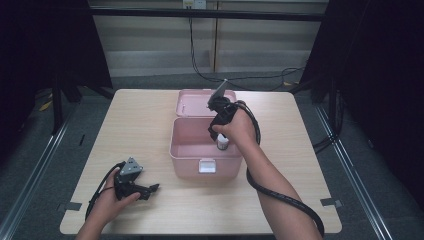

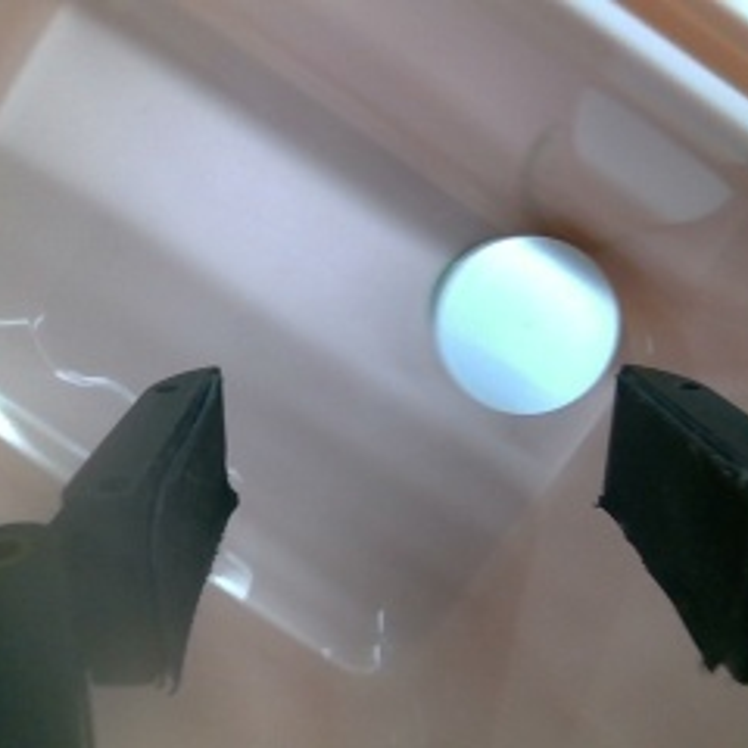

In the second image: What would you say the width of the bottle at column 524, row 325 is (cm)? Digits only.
4.2
